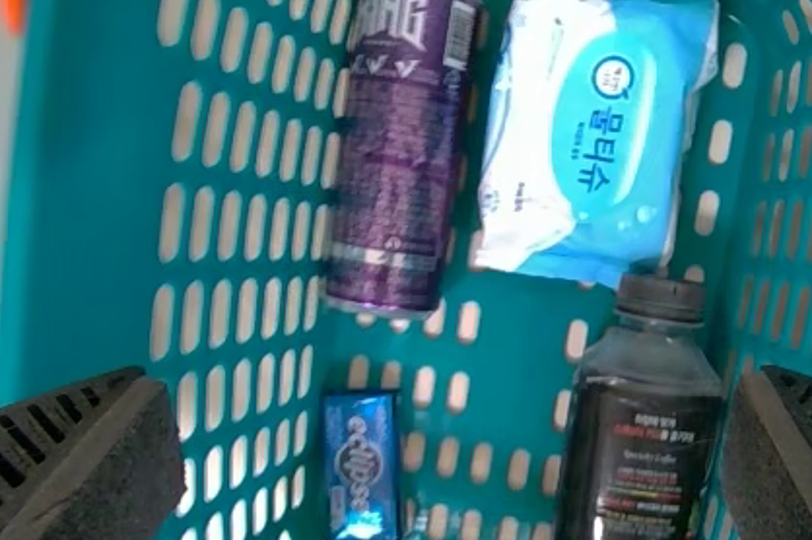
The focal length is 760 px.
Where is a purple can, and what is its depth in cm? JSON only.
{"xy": [412, 37], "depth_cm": 31.8}
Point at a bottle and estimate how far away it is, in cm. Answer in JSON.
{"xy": [649, 393], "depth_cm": 32.1}
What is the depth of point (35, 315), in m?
0.197
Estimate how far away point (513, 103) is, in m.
0.333
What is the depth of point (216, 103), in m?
0.258
